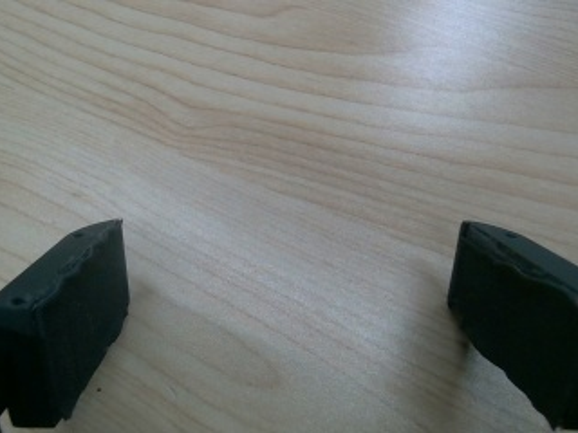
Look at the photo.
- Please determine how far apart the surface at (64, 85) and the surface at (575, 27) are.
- 7.7 in
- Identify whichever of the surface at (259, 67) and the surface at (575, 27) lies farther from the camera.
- the surface at (575, 27)
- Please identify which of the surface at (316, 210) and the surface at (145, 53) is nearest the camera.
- the surface at (316, 210)
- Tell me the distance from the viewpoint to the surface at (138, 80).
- 5.3 in
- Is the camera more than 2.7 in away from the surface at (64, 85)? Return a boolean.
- true
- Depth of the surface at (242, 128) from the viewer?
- 5.0 in
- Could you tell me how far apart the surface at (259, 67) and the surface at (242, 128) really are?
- 1.2 in
